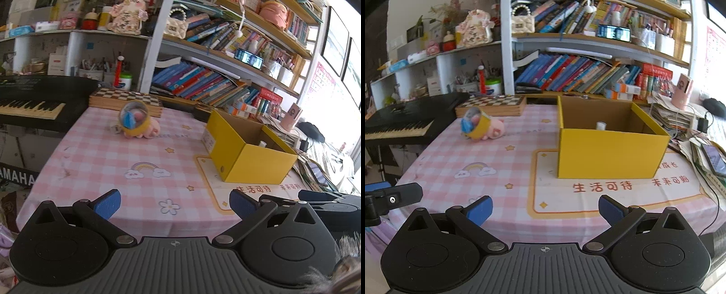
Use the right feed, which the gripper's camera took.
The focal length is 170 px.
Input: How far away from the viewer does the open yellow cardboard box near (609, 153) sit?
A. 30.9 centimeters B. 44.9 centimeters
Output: A
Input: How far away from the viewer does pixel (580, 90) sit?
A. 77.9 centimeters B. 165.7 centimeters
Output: A
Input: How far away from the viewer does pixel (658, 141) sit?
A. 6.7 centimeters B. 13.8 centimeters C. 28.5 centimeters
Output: C
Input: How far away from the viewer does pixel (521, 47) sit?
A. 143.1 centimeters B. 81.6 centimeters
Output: B
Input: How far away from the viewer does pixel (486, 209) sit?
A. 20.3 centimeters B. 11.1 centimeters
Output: B
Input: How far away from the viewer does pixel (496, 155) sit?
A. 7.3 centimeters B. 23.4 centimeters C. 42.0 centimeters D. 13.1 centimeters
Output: C
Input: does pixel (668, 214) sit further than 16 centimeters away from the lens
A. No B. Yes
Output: A
